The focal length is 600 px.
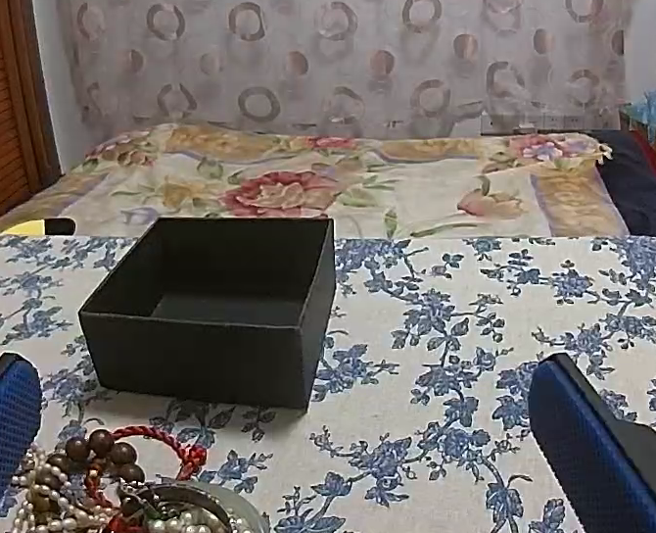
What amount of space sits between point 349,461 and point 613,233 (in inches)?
36.90

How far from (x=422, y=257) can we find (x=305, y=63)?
1860mm

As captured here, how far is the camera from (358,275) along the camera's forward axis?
1.479ft

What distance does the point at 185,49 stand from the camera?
2173mm

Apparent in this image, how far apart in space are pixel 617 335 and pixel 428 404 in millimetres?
138

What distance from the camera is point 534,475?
0.274m

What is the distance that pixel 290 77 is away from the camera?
2.195 meters

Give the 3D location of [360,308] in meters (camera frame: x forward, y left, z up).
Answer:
(0.414, -0.022, -0.029)

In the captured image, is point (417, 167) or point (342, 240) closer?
point (342, 240)

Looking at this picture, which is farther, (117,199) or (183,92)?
(183,92)

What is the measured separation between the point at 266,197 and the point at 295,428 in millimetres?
1028

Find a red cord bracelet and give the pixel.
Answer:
(157,440)

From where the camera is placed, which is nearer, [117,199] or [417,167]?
[117,199]

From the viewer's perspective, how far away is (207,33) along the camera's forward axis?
213.9cm

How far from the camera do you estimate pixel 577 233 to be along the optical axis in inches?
42.03

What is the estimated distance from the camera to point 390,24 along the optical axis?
6.781 ft

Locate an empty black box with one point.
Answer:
(215, 308)

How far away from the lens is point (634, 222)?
1.089 metres

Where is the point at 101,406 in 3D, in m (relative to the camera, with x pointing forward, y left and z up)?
(0.335, 0.132, -0.085)
